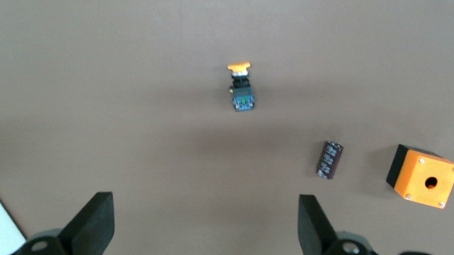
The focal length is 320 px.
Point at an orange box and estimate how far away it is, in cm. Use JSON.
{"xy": [424, 176], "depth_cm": 52.2}
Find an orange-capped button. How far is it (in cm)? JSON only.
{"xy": [242, 86], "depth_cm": 53.5}
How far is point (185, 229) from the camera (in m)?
0.602
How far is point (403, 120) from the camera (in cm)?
56.6
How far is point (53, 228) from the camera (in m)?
0.604
